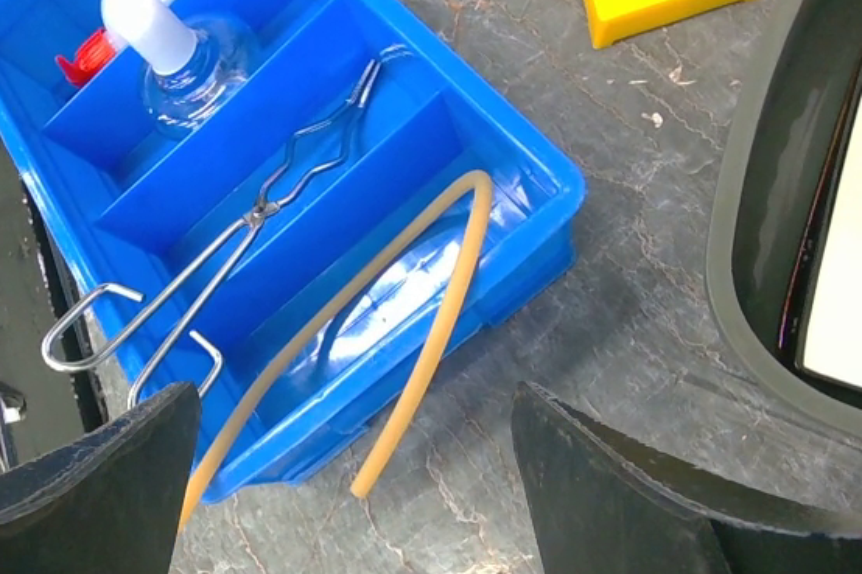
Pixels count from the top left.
1. Would you agree or disagree that, from the camera's view, the bottle @ column 203, row 58 is not on the gripper's left?
Disagree.
2. After a left-right flip of the image, is the bottle @ column 203, row 58 to the right or left of the tubing @ column 476, row 179?
Right.
3. If a loop walks image rows from top to bottom, which of the tubing @ column 476, row 179 or the bottle @ column 203, row 58 does it hit last?
The tubing.
